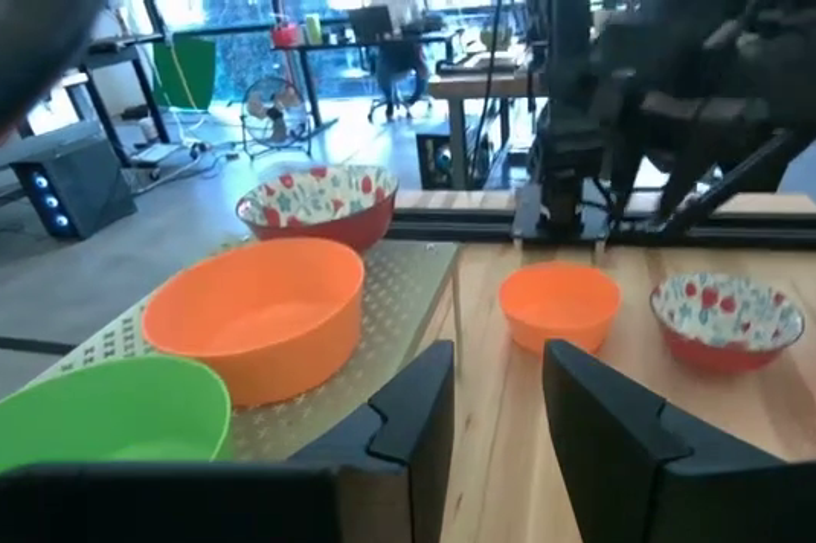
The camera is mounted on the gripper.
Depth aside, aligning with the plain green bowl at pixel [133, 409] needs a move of 16 cm left and 8 cm down.
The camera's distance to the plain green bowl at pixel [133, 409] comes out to 22 cm.
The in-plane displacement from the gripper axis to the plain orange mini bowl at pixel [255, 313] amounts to 14 cm left and 7 cm down.
